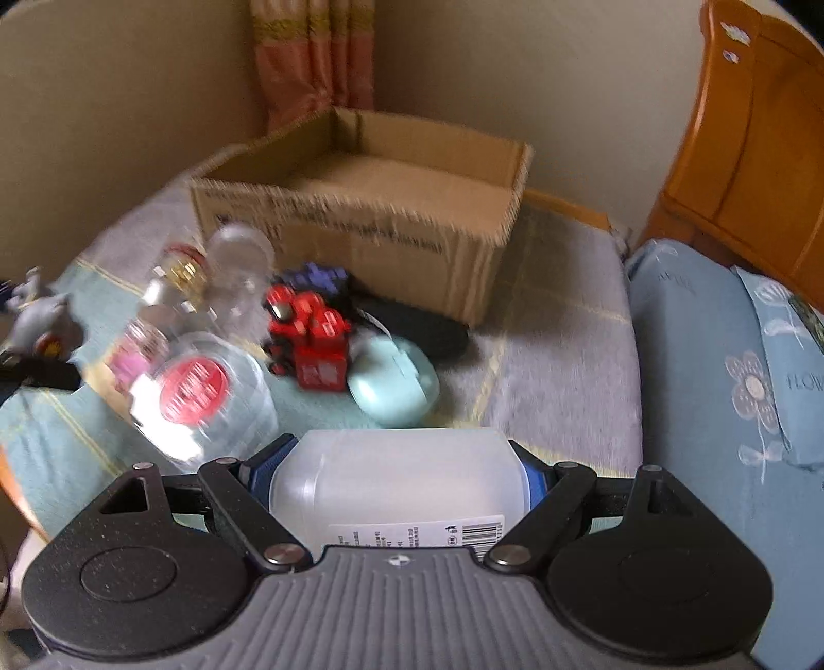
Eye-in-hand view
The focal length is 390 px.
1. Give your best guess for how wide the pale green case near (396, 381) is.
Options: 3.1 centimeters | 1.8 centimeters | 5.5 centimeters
5.5 centimeters
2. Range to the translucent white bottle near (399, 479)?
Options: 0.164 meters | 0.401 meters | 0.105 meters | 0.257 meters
0.105 meters
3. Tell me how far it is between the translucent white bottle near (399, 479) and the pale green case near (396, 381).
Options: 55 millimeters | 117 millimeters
117 millimeters
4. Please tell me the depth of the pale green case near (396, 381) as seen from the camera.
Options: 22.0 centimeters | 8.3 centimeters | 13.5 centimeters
22.0 centimeters
